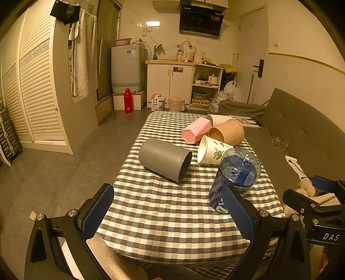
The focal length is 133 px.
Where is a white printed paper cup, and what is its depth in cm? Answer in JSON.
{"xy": [212, 151], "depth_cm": 29.0}
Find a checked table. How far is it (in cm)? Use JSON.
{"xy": [162, 205], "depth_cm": 23.0}
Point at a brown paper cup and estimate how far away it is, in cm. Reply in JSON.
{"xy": [227, 132], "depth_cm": 34.2}
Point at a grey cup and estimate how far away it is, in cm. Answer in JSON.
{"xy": [165, 159], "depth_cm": 25.4}
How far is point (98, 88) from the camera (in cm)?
148.6
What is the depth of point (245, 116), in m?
1.194
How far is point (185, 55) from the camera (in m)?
1.753
